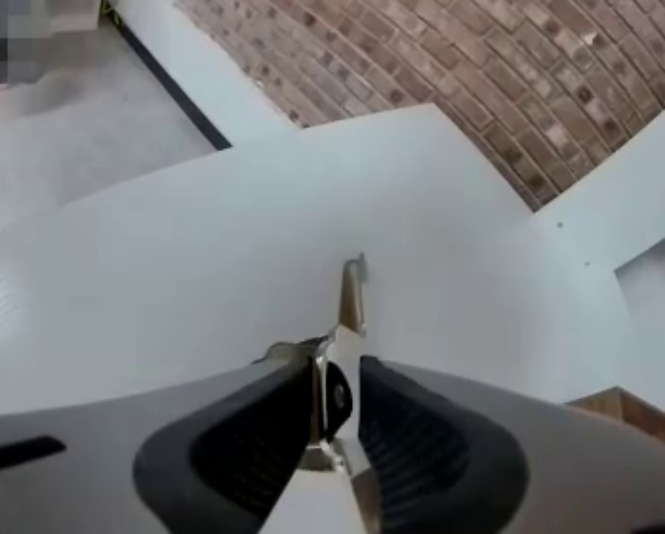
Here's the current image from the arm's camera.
can see the strip = yes
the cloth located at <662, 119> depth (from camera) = not in this picture
